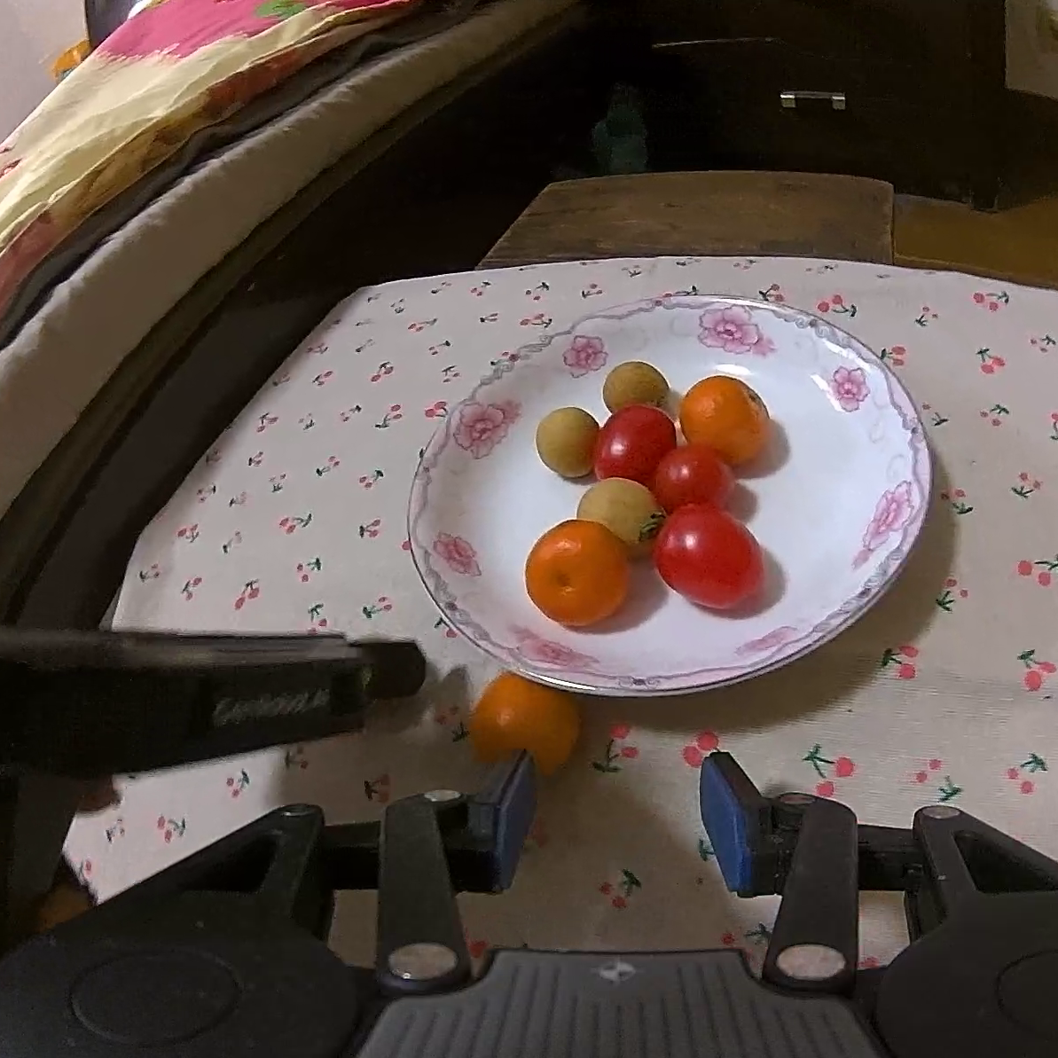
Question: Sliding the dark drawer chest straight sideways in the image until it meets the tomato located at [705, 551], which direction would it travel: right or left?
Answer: left

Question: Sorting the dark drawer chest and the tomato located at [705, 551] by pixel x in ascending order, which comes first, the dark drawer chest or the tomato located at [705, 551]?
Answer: the tomato

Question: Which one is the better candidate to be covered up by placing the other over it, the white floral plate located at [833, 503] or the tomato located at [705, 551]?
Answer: the tomato

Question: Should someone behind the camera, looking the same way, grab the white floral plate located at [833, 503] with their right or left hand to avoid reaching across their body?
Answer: right

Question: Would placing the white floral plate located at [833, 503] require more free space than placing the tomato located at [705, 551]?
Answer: yes

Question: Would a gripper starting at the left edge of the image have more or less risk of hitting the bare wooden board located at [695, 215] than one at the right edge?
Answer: less

